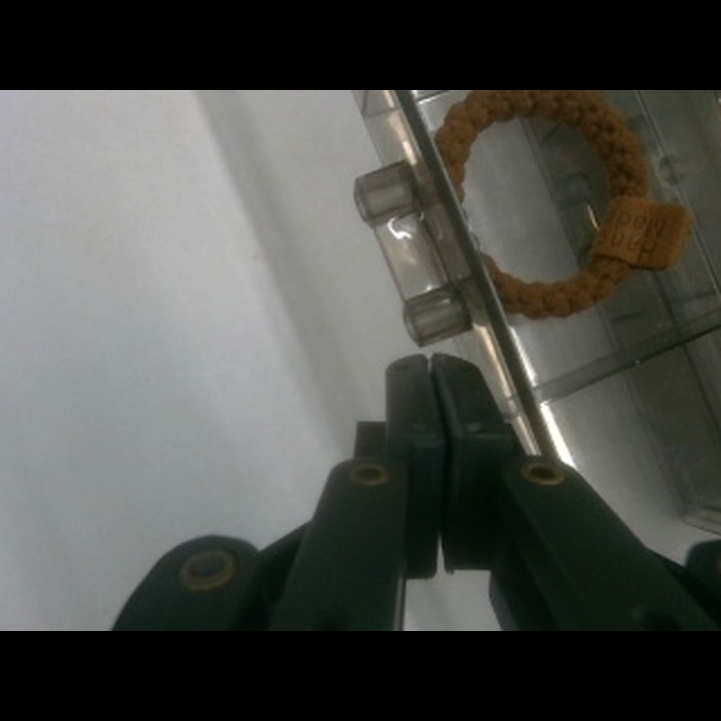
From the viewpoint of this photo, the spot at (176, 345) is 0.165 m away.
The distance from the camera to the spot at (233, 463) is 0.165 m.
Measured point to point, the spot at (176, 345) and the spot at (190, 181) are 0.056 m apart.
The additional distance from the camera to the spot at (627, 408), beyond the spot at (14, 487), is 0.025 m.
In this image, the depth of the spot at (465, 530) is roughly 0.076 m.
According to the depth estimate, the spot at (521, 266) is 0.181 m from the camera.
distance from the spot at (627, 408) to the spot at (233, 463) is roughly 0.146 m
